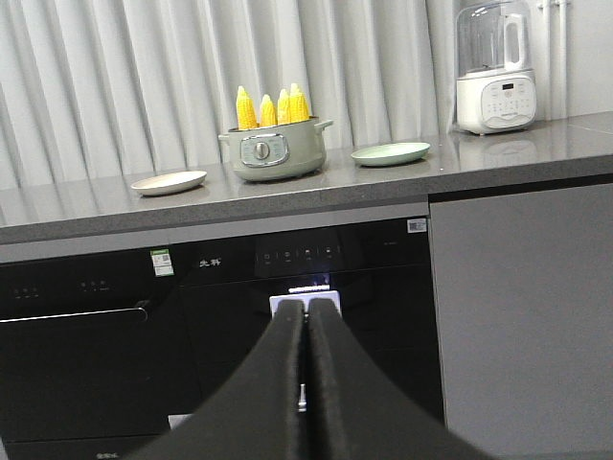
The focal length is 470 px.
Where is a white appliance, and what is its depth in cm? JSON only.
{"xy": [494, 83], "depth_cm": 132.7}
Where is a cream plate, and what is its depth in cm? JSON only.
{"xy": [190, 182], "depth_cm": 122.3}
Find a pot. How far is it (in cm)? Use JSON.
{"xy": [282, 150], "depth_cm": 112.0}
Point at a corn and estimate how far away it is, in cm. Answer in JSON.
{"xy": [245, 114], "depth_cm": 123.7}
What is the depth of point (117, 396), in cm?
123.2
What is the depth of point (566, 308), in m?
1.05
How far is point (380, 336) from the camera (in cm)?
112.1
